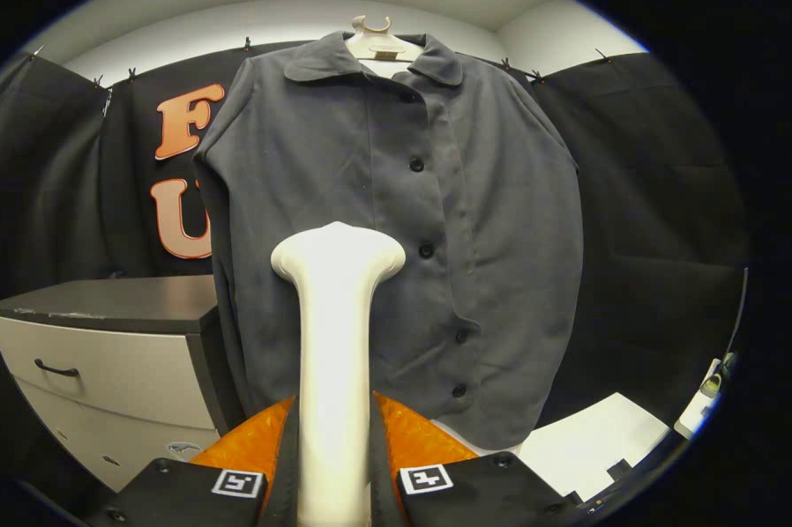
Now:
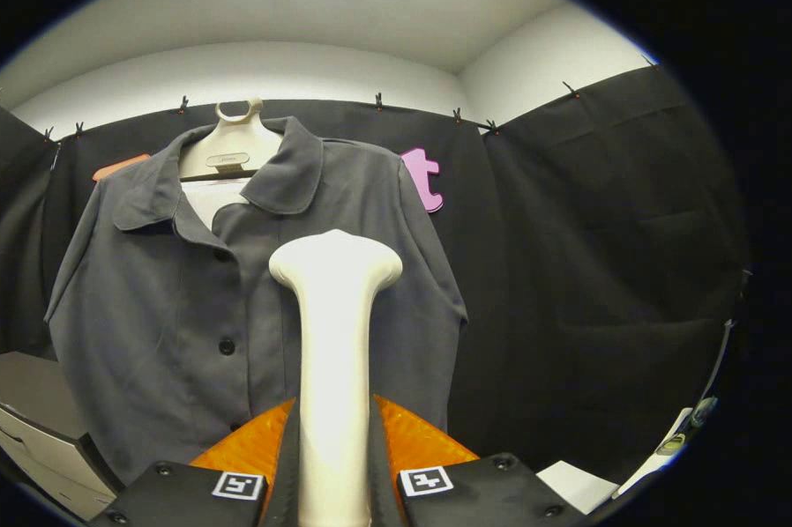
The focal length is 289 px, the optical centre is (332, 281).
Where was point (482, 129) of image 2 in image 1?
[529, 77]
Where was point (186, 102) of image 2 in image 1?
[249, 42]
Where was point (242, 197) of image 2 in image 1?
[410, 70]
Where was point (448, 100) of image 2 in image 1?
[492, 52]
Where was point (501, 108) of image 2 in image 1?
[541, 63]
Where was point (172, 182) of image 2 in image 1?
[348, 53]
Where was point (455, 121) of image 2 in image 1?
[506, 67]
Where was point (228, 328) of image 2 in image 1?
[423, 153]
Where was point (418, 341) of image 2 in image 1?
[555, 181]
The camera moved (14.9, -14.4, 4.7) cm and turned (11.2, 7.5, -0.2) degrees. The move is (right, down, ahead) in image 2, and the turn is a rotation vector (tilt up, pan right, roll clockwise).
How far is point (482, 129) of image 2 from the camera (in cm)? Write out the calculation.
Same point in image 1: (529, 77)
Lens distortion: too large to triangulate
Depth ≈ 111.0 cm
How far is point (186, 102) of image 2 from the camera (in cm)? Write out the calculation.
Same point in image 1: (249, 42)
Lens distortion: too large to triangulate
Depth ≈ 86.9 cm
